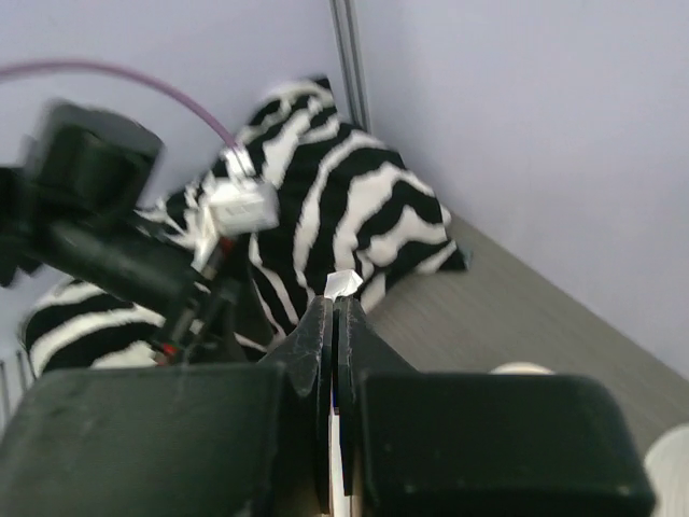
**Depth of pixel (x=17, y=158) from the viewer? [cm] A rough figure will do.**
about 55 cm

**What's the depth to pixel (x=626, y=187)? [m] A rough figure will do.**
about 0.46 m

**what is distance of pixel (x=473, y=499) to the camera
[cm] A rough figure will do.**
about 3 cm

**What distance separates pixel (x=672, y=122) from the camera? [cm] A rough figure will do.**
about 38 cm

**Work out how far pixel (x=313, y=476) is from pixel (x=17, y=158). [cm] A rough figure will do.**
about 67 cm

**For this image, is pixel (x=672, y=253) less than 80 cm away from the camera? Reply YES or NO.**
YES

